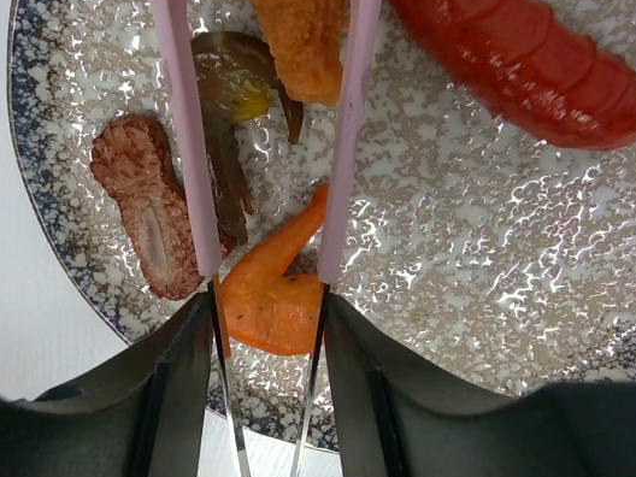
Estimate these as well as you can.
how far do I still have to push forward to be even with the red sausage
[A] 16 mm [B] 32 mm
[B]
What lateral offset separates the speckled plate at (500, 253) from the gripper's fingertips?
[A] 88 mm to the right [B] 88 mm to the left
[A]
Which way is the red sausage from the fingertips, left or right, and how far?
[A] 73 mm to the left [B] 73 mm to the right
[B]
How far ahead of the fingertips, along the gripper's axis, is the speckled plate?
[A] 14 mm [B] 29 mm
[B]
